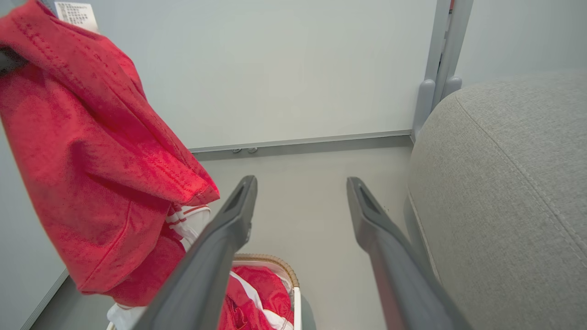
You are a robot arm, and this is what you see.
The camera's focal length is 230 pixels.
the spot at column 79, row 213 camera distance:
16 cm
the spot at column 261, row 38 distance to camera:
57 cm
est. distance the spot at column 388, row 183 to the spot at column 480, row 310:
44 cm
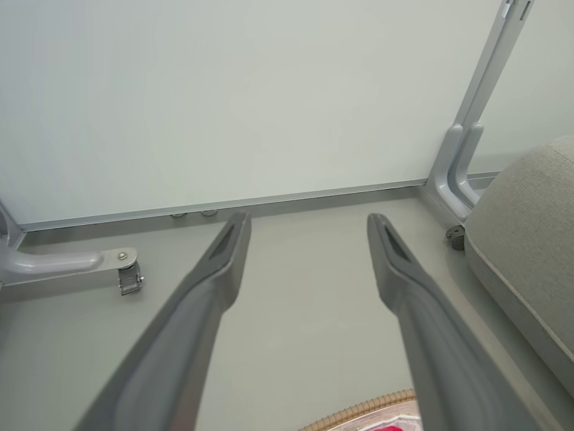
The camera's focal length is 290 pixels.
the spot at column 250, row 66 camera distance:
47 cm
the spot at column 262, row 63 distance to camera:
48 cm
est. distance the spot at column 515, row 100 to the spot at column 553, row 208:
41 cm
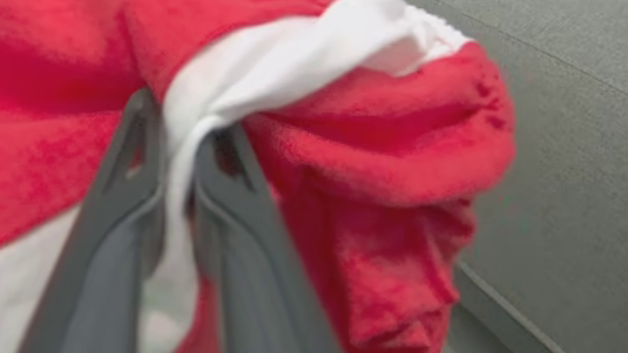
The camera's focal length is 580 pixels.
the spot at column 554, row 15 camera distance:
52 cm
the spot at column 534, row 334 distance to camera:
57 cm
est. distance the spot at column 544, row 266 to the spot at column 534, row 334:
7 cm
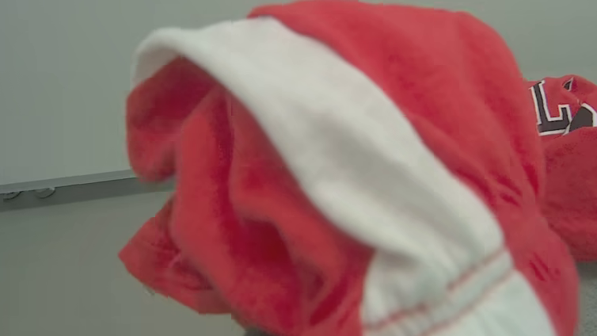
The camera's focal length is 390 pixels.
the spot at column 47, row 197 camera distance:
87 cm
the spot at column 40, row 293 distance to camera:
68 cm
est. distance the spot at column 551, row 127 to the spot at column 204, row 10:
57 cm
